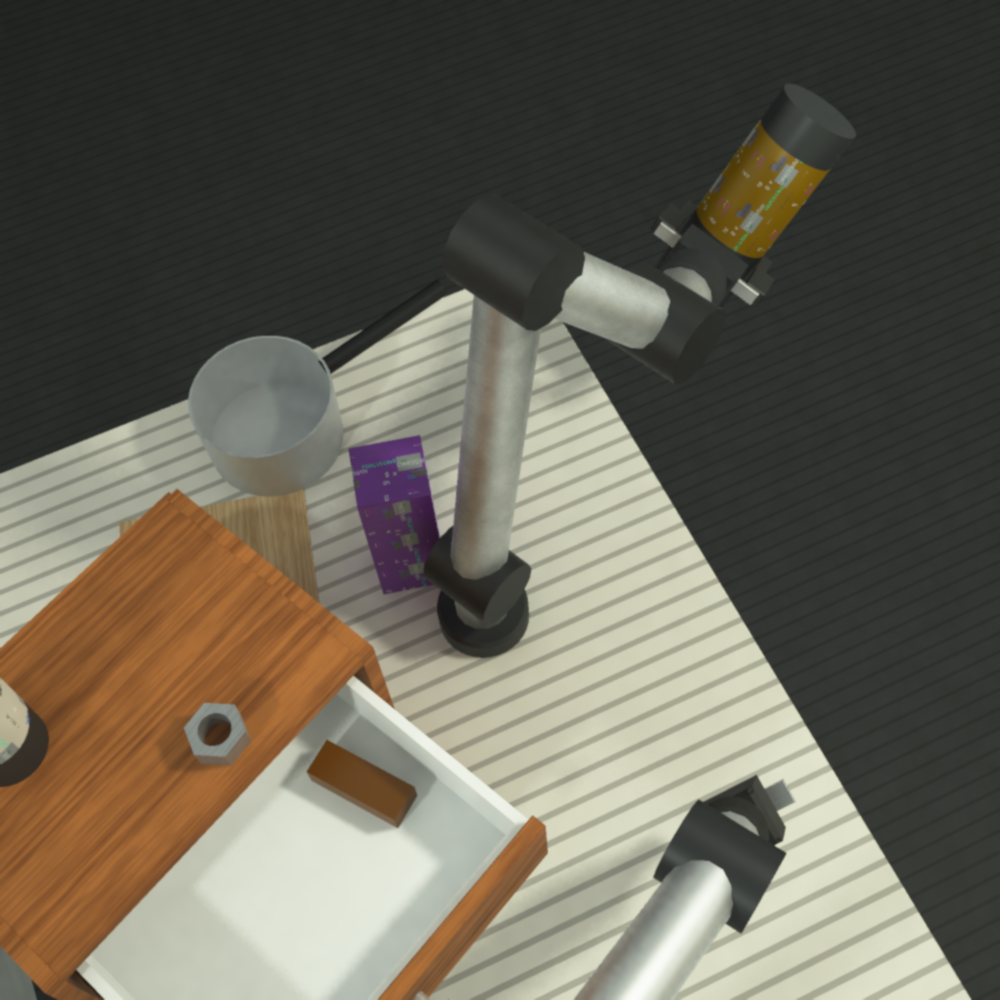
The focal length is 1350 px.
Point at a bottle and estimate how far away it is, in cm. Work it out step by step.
Position in the image: (772, 175)
Endpoints: (735, 154), (802, 204)
Apparent span = √((802 − 735)² + (204 − 154)²) = 84 px
True span ≈ 8.6 cm
Distance from the camera = focal length × true span ÷ apparent span = 1350 × 8.6 ÷ 84 = 138.2 cm
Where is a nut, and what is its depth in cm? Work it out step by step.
Position in the image: (208, 720)
Endpoints: (205, 703), (229, 765)
Apparent span = √((229 − 205)² + (765 − 703)²) = 66 px
True span ≈ 4.8 cm
Distance from the camera = focal length × true span ÷ apparent span = 1350 × 4.8 ÷ 66 = 98.2 cm
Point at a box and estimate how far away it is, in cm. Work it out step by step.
Position in the image: (395, 510)
Endpoints: (362, 522), (434, 508)
Apparent span = √((434 − 362)² + (522 − 508)²) = 73 px
True span ≈ 7.6 cm
Distance from the camera = focal length × true span ÷ apparent span = 1350 × 7.6 ÷ 73 = 140.5 cm
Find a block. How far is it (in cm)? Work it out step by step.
Position in the image: (362, 783)
Endpoints: (315, 757), (408, 808)
Apparent span = √((408 − 315)² + (808 − 757)²) = 106 px
True span ≈ 8.2 cm
Distance from the camera = focal length × true span ÷ apparent span = 1350 × 8.2 ÷ 106 = 104.4 cm
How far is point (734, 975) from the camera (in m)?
1.328
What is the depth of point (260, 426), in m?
1.662
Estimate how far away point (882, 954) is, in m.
1.330
